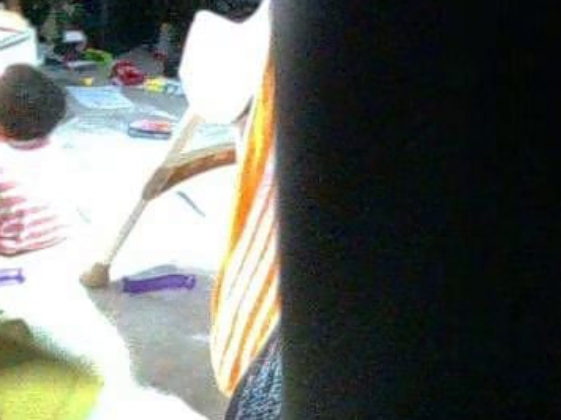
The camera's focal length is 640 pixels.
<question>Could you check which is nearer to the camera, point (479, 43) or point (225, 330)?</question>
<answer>point (479, 43)</answer>
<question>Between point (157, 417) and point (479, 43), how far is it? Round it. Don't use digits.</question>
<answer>one hundred sixteen centimetres</answer>
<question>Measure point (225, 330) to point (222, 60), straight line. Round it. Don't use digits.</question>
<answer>forty-three centimetres</answer>
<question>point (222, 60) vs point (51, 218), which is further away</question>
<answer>point (51, 218)</answer>
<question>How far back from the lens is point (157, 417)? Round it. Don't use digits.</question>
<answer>one hundred thirteen centimetres</answer>
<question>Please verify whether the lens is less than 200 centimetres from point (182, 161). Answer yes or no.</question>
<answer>yes</answer>
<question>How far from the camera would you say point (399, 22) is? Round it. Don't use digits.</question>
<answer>five centimetres</answer>
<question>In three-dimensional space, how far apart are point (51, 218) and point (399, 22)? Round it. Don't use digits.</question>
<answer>one hundred fifty-four centimetres</answer>
